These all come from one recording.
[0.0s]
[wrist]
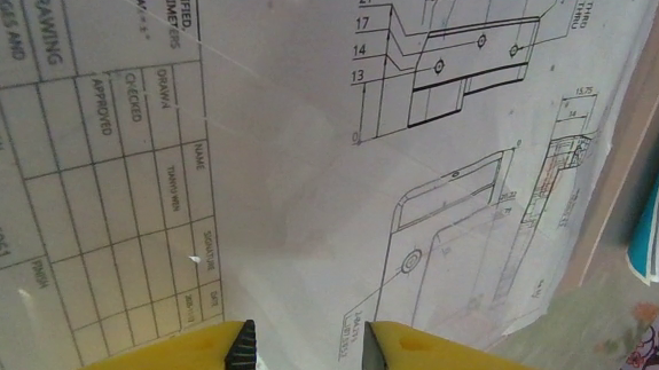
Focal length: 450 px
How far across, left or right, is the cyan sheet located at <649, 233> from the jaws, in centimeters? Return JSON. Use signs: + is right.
{"right_cm": 17.6}
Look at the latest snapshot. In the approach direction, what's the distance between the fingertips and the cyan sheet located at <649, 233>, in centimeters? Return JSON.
{"result_cm": 12.2}
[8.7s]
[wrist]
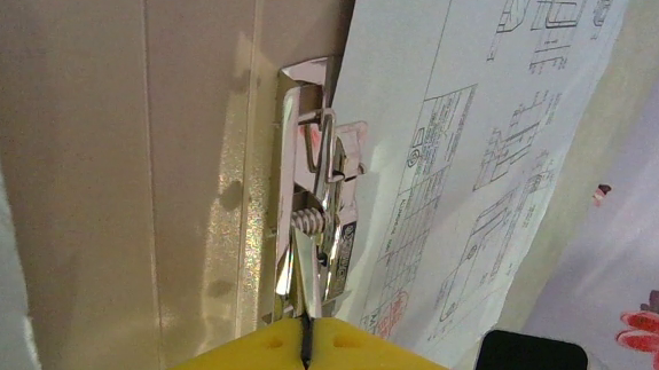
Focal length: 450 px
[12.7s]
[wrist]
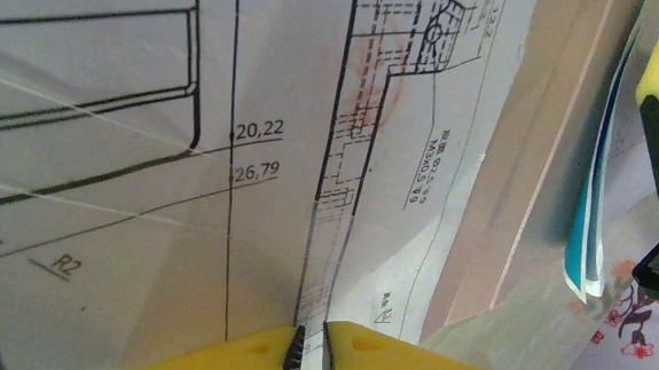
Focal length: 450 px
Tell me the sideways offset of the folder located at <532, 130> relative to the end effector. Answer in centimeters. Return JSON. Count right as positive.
{"right_cm": 5.7}
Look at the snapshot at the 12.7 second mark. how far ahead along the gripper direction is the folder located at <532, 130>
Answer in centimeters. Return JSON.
{"result_cm": 3.9}
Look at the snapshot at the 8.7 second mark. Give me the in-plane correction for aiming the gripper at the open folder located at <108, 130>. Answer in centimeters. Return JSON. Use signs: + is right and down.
{"right_cm": -2.8, "down_cm": -4.7}
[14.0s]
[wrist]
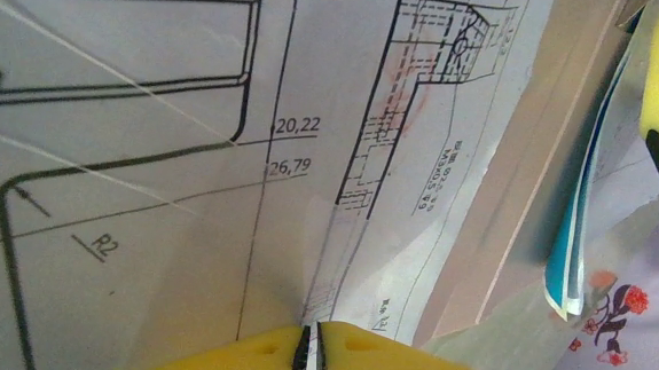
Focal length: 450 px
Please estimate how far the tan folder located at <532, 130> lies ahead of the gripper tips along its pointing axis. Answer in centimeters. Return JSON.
{"result_cm": 4.0}
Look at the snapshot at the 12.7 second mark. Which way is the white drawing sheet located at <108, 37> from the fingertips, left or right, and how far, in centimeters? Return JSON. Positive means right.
{"right_cm": -2.0}
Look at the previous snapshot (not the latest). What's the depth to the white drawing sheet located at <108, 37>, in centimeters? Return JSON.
{"result_cm": 4.4}
